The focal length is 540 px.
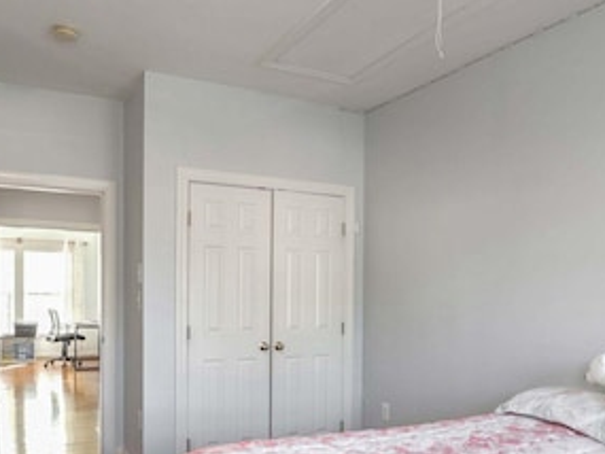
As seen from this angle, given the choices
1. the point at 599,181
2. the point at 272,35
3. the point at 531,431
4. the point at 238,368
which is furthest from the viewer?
the point at 238,368

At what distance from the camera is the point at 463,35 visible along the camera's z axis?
3.16m

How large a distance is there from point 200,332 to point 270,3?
2140mm

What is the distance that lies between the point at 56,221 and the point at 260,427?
4.22 meters

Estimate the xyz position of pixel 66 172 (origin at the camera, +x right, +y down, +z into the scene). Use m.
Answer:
(-1.74, -0.37, 4.09)

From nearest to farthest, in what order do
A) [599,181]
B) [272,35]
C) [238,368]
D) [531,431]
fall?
[531,431] → [599,181] → [272,35] → [238,368]

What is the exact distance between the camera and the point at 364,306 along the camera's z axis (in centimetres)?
442

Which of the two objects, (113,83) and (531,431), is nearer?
(531,431)

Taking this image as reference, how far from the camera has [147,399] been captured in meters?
3.49

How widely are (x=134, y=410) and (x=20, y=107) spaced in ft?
7.62

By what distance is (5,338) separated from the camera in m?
9.38

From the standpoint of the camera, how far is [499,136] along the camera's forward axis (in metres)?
3.28

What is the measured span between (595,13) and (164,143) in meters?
2.63

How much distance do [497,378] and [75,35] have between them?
315cm

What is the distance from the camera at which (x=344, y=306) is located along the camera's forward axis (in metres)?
4.35

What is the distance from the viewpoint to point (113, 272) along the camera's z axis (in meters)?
4.28

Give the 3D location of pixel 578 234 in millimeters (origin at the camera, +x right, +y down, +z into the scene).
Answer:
(1427, 53, 2759)

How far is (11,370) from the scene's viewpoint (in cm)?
887

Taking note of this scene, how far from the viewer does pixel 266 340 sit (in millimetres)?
4000

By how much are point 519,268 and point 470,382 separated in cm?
80

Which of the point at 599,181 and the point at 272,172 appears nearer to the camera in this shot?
the point at 599,181

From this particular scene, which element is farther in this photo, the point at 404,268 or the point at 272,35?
the point at 404,268

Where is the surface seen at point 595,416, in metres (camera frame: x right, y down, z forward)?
(1.22, 0.80, 2.15)
